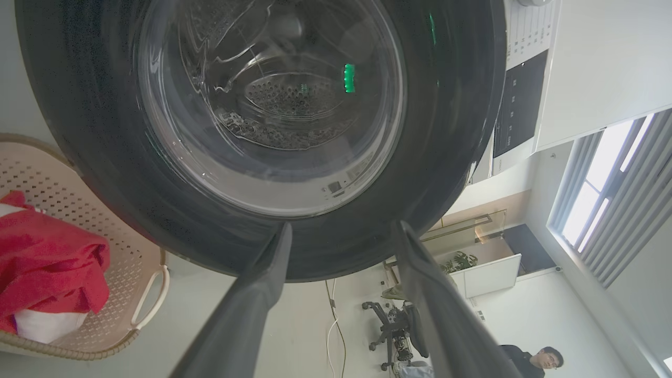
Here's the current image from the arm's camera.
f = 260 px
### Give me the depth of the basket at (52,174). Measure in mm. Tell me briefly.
That's 317 mm.

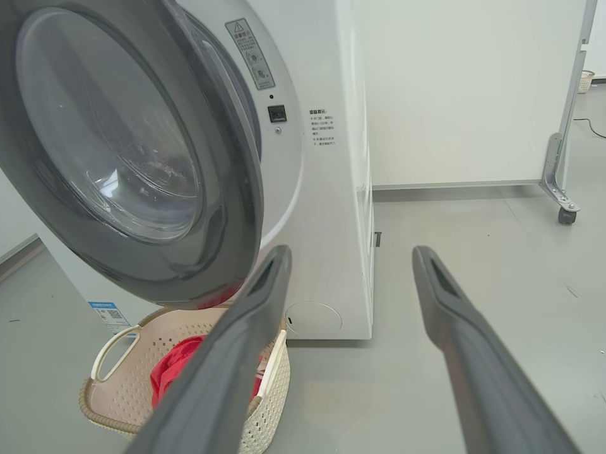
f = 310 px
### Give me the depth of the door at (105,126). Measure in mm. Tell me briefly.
That's 474 mm.

